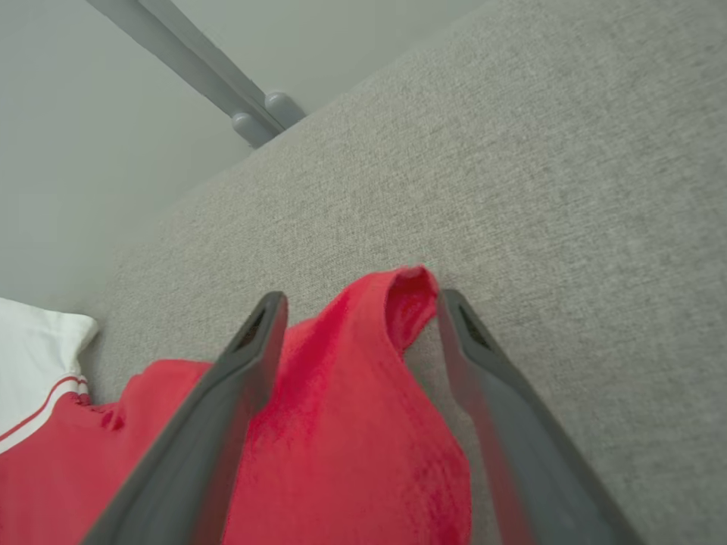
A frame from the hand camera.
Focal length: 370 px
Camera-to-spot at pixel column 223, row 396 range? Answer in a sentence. The spot at pixel column 223, row 396 lies at roughly 2.8 inches from the camera.
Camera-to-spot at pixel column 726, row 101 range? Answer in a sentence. The spot at pixel column 726, row 101 lies at roughly 4.8 inches from the camera.
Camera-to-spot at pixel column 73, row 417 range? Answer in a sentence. The spot at pixel column 73, row 417 lies at roughly 8.9 inches from the camera.
